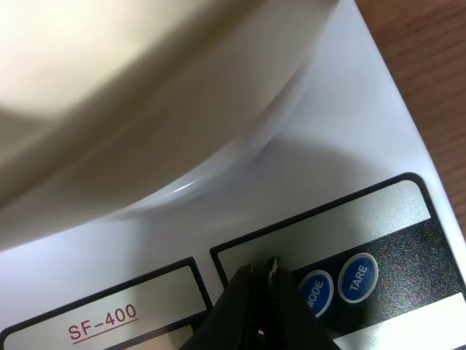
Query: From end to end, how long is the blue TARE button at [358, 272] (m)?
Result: 0.016
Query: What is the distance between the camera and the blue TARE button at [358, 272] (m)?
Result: 0.093
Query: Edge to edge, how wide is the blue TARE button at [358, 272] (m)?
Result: 0.010
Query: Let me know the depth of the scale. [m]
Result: 0.095
